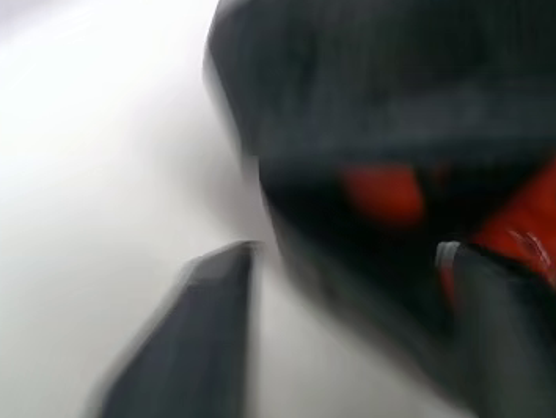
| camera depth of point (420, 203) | 127 mm |
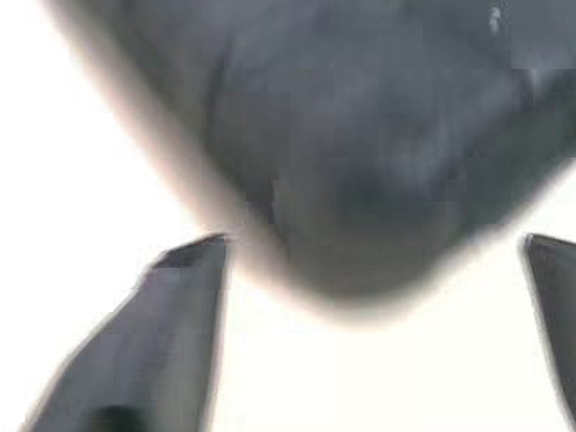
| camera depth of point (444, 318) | 151 mm |
